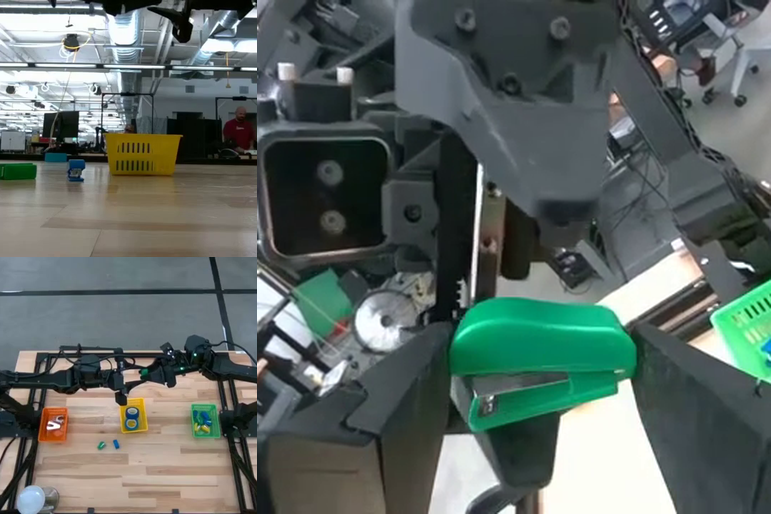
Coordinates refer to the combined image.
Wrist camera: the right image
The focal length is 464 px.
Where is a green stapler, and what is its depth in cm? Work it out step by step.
Position in the image: (541, 363)
Edges: (453, 374), (624, 329)
Span in the image = sqrt((624 - 453)^2 + (374 - 329)^2) = 177 px
True span ≈ 3.5 cm
Depth = focal length * true span / span in the image = 464 * 3.5 / 177 = 9.2 cm
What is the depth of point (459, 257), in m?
0.161
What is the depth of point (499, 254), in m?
0.159
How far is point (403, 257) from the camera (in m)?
0.168
